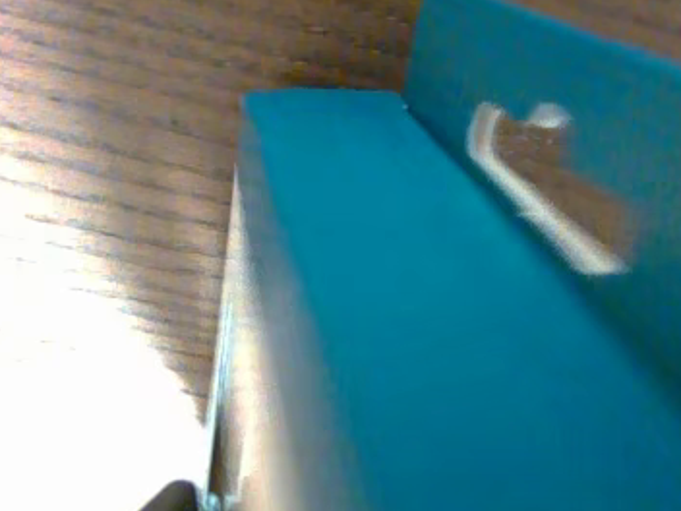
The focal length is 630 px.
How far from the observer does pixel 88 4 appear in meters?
0.084

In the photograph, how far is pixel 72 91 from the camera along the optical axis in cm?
8.9

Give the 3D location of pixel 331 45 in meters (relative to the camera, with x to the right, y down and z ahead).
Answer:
(-0.001, -0.028, 0.084)

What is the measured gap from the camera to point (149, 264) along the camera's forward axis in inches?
3.93

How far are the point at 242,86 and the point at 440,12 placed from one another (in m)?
0.028

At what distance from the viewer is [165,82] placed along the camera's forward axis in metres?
0.088

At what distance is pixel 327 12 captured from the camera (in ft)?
0.271

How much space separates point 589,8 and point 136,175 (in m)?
0.066

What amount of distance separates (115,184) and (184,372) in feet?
0.111

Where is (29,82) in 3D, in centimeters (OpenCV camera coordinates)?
(-4.2, -2.3, 8.9)

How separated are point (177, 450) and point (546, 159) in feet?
0.268

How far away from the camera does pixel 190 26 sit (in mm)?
85

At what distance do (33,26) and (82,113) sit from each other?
0.47 inches

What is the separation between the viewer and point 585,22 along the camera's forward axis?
0.081 metres

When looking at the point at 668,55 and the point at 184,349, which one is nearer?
the point at 668,55

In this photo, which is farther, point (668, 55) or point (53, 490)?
point (53, 490)

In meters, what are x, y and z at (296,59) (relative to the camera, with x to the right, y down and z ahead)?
(-0.006, -0.026, 0.085)

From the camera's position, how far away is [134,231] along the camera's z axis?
9.8cm

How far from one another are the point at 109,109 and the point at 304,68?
0.091 ft

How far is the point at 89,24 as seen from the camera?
85 millimetres
